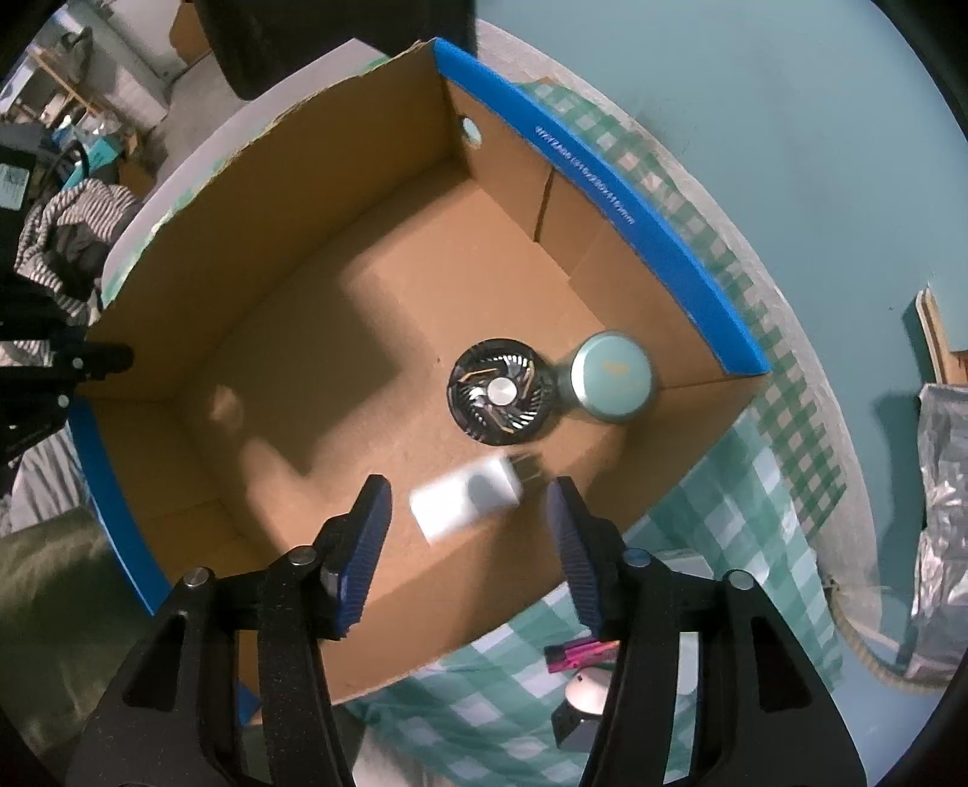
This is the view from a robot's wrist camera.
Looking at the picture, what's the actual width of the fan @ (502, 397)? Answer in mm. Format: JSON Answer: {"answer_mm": 56}
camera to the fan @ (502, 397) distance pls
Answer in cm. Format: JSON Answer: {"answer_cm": 19.1}
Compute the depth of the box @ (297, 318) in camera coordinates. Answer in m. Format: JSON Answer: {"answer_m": 0.226}
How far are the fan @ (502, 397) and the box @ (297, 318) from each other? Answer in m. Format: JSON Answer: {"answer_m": 0.145}
